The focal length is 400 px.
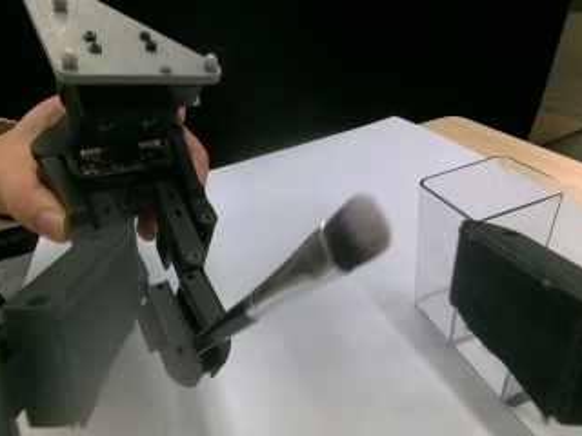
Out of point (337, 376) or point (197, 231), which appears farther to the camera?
point (337, 376)

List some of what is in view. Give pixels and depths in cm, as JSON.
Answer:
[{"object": "grey three-cornered plate", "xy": [115, 42], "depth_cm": 14.3}]

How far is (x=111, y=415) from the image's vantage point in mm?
242

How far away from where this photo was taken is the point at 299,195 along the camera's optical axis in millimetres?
437

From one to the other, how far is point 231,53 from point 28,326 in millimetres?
788

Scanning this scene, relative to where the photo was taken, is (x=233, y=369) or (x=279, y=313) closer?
(x=233, y=369)

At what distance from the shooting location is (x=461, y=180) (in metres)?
0.245

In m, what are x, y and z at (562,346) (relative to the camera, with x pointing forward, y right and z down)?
(0.063, 0.042, 0.020)

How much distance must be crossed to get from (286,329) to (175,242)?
13.8cm

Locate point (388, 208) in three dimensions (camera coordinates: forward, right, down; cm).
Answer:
(39.4, 9.4, -1.0)

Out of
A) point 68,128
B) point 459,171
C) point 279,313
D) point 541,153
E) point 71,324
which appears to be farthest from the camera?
point 541,153

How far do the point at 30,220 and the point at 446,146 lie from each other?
1.475ft

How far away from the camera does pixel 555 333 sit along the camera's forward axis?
0.065m

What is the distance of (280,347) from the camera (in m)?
0.270

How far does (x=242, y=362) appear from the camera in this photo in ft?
0.868

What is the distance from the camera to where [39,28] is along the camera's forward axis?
0.440 ft

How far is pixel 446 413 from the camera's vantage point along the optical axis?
8.76 inches

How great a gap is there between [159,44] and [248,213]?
0.274m
